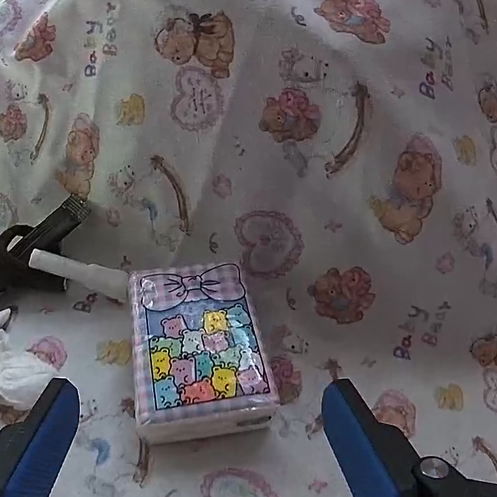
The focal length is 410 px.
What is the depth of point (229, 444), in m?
0.159
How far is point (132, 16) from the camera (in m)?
0.158
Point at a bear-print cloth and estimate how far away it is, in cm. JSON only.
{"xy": [287, 57], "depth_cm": 14.4}
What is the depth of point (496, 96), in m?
0.159
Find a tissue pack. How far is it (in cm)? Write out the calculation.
Pixel: (202, 379)
Opposite edges: (133, 359), (261, 345)
Size in pixels = sqrt((261 - 133)^2 + (359 - 345)^2) = 129 px
Actual size: about 5.0 cm
Distance from the camera = focal length * actual size / size in pixels = 410 * 5.0 / 129 = 15.9 cm
